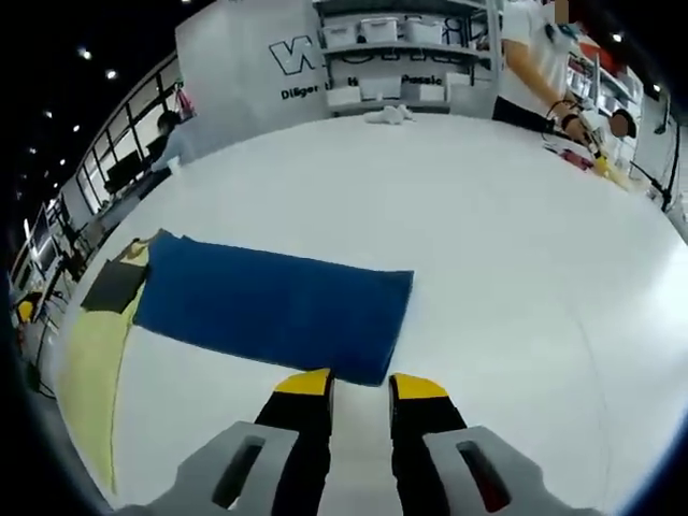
Input: Which is the closer of the two, point 501,186 or point 350,297?
1. point 350,297 2. point 501,186
Output: 1
Input: How much distance lies between point 262,337 and point 317,227, point to point?
1. 0.04 m 2. 0.07 m 3. 0.13 m 4. 0.02 m
Output: 3
Input: If you stretched a string from point 501,186 straight to point 223,159, how long would it be?
1. 3.94 m 2. 0.80 m 3. 1.37 m 4. 2.32 m
Output: 2
Input: Is point 317,227 nearer than 0.4 m to the camera or not?
1. No 2. Yes
Output: 2
Input: what is distance of point 176,241 to the camera
1. 0.55 m 2. 0.27 m 3. 1.14 m 4. 2.33 m
Output: 2
Input: What's the length of the vector from point 176,241 to point 266,102?
1. 3.55 m 2. 2.53 m
Output: 2
